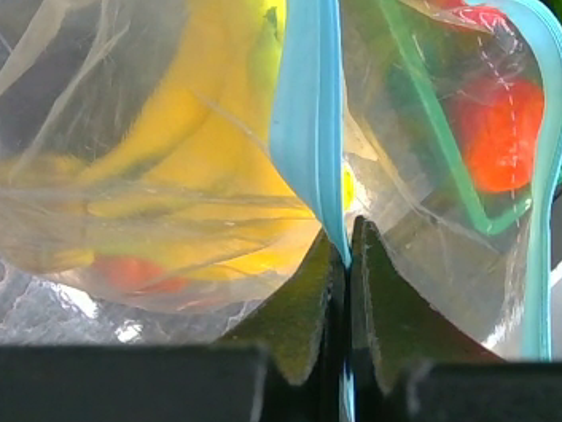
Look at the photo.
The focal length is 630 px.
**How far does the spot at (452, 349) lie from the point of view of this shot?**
Roughly 8.0 centimeters

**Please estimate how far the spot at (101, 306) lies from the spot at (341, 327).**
Roughly 30.8 centimeters

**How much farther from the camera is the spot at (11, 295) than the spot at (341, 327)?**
Roughly 26.8 centimeters

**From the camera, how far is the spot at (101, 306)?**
Roughly 37.5 centimeters

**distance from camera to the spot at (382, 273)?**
Roughly 11.2 centimeters

